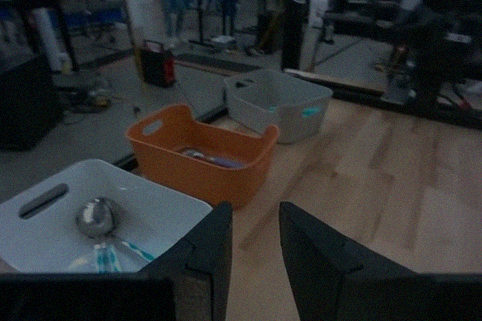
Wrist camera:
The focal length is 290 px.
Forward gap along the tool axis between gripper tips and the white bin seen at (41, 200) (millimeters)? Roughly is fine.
Counting only the direction the gripper points, the white bin seen at (41, 200) is ahead of the jaw tips by 185 mm.
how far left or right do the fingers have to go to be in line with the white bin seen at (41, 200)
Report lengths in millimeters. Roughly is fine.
The lateral offset of the white bin seen at (41, 200) from the gripper fingertips is 218 mm left.
